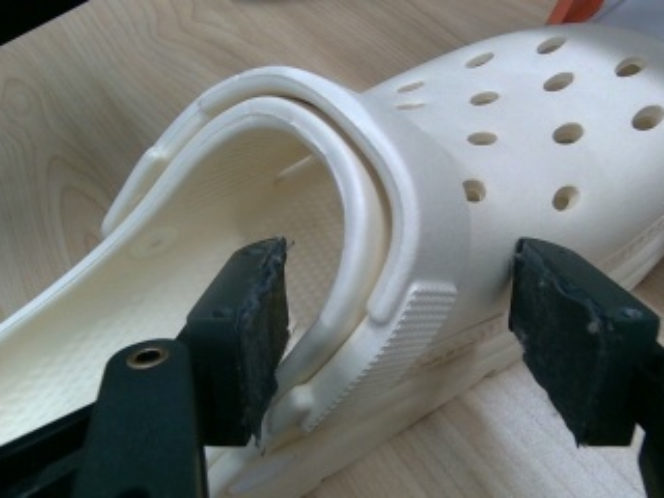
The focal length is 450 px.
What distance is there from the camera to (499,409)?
0.471ft

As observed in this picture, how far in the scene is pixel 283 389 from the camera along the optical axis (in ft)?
0.28

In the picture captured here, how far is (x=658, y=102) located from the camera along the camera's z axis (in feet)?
0.33

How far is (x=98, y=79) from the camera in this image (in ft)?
0.95

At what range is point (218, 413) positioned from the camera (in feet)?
0.23

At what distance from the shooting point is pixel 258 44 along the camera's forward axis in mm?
274

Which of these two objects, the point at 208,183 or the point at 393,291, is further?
the point at 208,183

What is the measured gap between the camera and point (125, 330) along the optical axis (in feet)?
0.50

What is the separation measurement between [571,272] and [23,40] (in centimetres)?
39.3

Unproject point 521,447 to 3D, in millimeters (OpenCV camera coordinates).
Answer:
(59, 62, 137)

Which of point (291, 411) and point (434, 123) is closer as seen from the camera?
point (291, 411)

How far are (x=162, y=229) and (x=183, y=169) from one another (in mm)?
24

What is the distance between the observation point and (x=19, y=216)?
240mm

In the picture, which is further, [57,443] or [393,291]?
[393,291]

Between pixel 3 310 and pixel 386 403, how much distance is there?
18.3cm

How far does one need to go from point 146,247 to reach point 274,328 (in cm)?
8.2

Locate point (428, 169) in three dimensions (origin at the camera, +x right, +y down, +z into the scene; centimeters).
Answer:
(1.8, -1.4, 8.1)
